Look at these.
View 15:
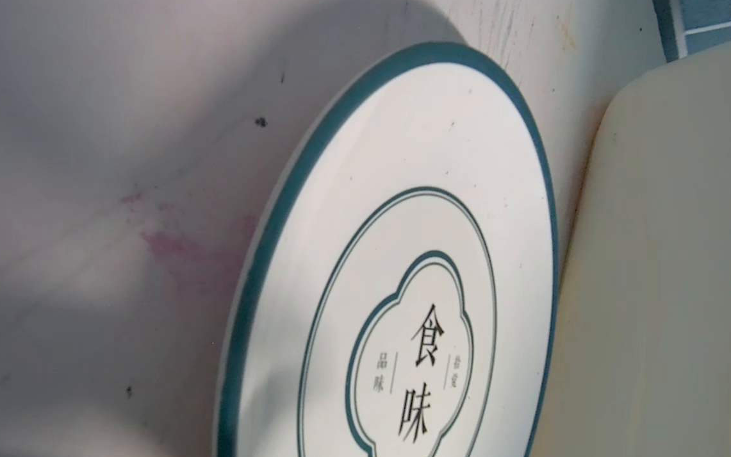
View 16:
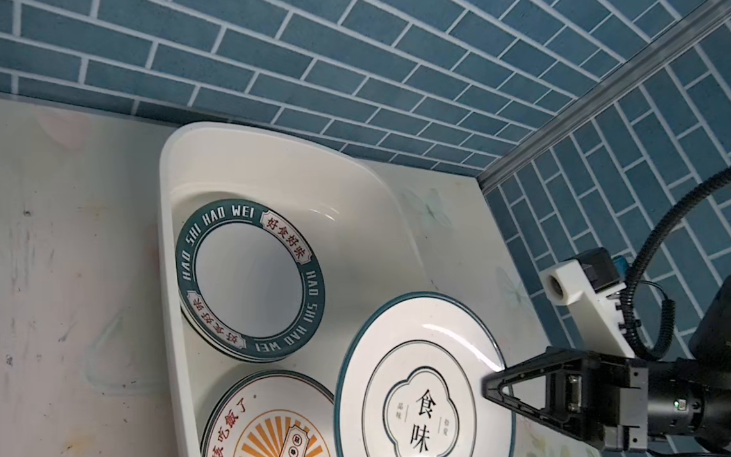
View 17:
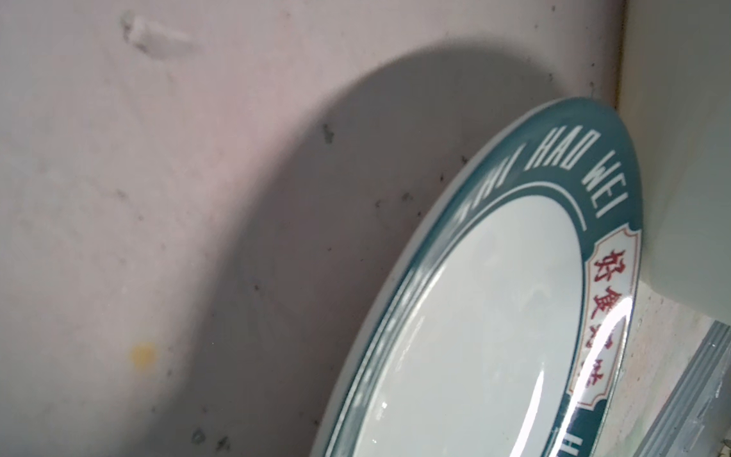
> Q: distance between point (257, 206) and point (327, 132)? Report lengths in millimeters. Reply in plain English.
From point (257, 206) to point (327, 132) it is 19 millimetres.
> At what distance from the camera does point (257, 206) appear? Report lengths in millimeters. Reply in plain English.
The estimated depth of point (257, 206) from the camera is 74 millimetres.
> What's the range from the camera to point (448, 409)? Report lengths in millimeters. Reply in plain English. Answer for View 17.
Relative to the camera, point (448, 409) sits at a depth of 123 millimetres.
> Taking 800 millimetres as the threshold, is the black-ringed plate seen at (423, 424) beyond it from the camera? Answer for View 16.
Nope
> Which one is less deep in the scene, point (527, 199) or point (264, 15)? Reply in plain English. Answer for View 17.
Comparing point (527, 199) with point (264, 15), the nearer to the camera is point (264, 15).
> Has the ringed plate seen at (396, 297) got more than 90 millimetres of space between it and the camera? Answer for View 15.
Yep
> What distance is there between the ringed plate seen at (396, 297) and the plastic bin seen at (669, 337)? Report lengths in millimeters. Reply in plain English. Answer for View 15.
Taking depth into account, the ringed plate seen at (396, 297) and the plastic bin seen at (669, 337) are 159 millimetres apart.
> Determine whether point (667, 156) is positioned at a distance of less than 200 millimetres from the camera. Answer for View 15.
Nope
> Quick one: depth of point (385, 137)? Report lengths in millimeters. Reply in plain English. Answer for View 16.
Looking through the camera, point (385, 137) is about 778 millimetres away.
